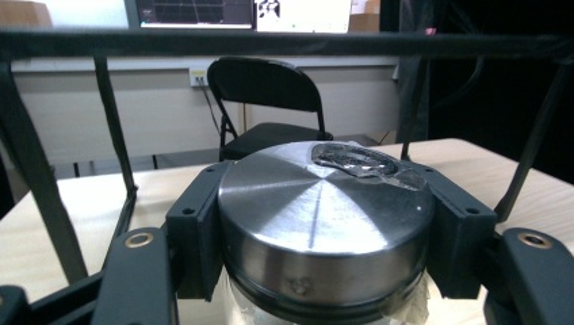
The point at (267, 88) has a depth from the camera of 103.9 centimetres.
In the real scene, the point at (84, 302) and the point at (509, 262) are separated by 8.7 centimetres, point to point.
The distance separating the point at (37, 232) and the point at (385, 115) is roughly 180.6 centimetres.
The point at (84, 302) is at a depth of 6.1 centimetres.
The nearer to the camera, of the point at (50, 121) and the point at (385, 115), is the point at (50, 121).
